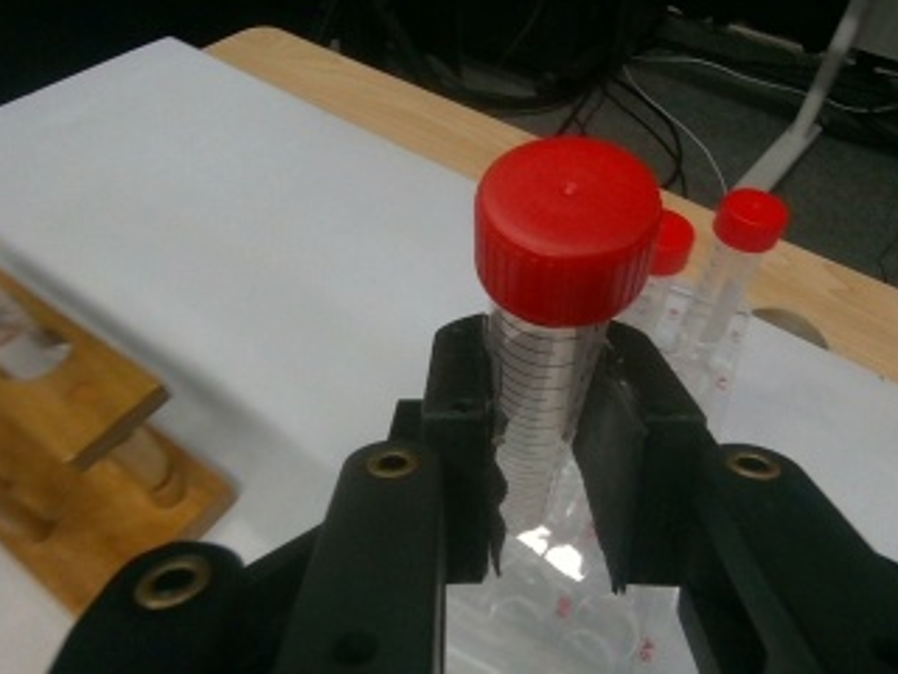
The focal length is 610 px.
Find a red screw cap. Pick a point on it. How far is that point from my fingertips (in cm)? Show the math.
Where the fingertips would meet: pixel (524, 383), depth ≈ 11.2 cm
Red screw cap: pixel (750, 214), depth ≈ 18.8 cm
Ahead = object depth − fingertip depth = 18.8 − 11.2 = 7.6 cm
Right of the fingertips ≈ 7.6 cm
Down from the fingertips ≈ -4.7 cm
Straight-line distance = √(ahead² + right² + down²) = √(7.6² + 7.6² + (-4.7)²) = 11.7 cm
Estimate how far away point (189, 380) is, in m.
0.301
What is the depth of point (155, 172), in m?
0.406
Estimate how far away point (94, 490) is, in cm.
24.7
